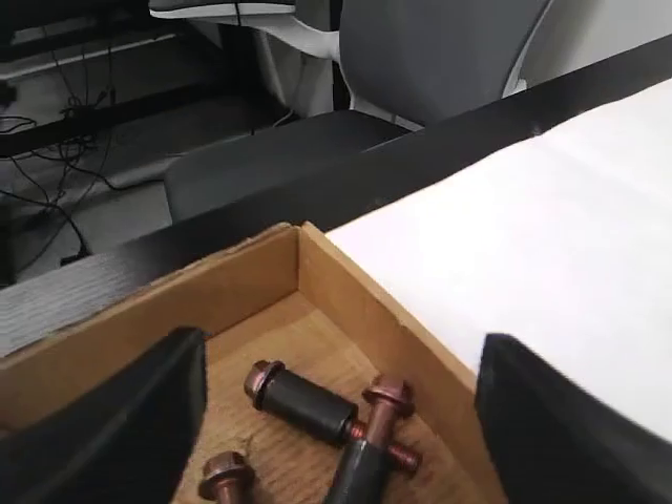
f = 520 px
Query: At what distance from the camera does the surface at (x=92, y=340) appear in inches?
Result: Roughly 8.4 inches.
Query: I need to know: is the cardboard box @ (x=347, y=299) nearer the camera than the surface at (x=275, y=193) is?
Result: Yes.
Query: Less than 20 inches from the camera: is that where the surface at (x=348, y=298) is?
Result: Yes.
